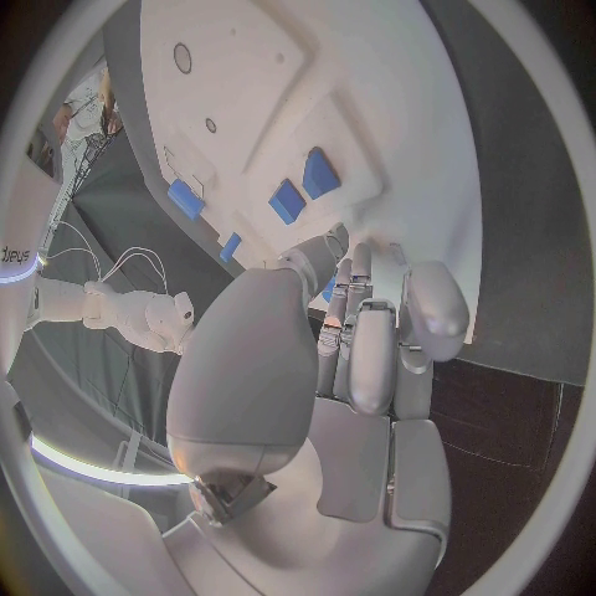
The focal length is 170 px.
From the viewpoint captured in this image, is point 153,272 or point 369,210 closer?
point 369,210

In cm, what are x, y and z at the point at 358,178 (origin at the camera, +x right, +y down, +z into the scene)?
(3.3, -5.6, 8.5)

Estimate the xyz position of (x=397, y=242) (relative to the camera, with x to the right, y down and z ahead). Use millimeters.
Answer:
(71, -33, 110)

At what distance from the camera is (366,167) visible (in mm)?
78

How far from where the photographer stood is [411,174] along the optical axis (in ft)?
0.23

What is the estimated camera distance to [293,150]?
9.4 cm

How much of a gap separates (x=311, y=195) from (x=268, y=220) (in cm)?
10.2

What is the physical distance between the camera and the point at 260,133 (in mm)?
91

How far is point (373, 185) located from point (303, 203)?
54mm

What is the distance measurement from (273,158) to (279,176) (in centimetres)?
1.3

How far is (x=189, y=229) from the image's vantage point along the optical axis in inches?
20.46

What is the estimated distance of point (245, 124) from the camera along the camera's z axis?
0.09 meters

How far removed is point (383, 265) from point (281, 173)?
103mm

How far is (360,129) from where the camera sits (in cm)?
6.7

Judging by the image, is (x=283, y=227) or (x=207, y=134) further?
(x=283, y=227)

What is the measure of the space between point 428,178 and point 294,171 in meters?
0.09

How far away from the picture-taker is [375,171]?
0.08 m

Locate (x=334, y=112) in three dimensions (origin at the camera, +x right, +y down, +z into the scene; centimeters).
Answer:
(1.6, -7.5, 6.4)

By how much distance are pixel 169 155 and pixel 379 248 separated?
0.830 feet

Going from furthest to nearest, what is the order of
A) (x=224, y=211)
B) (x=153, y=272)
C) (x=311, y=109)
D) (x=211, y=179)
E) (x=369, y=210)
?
(x=153, y=272)
(x=224, y=211)
(x=211, y=179)
(x=369, y=210)
(x=311, y=109)

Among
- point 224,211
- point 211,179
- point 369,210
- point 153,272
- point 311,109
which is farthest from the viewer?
point 153,272

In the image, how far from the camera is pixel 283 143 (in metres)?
0.09
